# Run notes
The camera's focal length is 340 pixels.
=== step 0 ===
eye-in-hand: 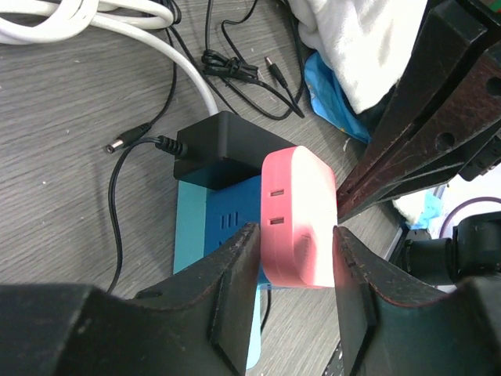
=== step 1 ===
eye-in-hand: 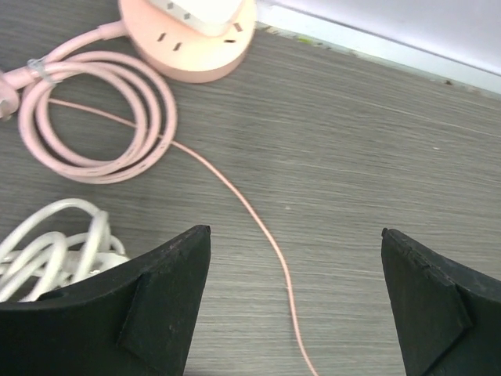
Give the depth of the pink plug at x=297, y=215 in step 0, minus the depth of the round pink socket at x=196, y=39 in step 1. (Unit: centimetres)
-11.1
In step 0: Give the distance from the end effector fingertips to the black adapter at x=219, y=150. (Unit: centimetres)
6.1
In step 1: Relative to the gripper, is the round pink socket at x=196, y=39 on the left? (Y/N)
Y
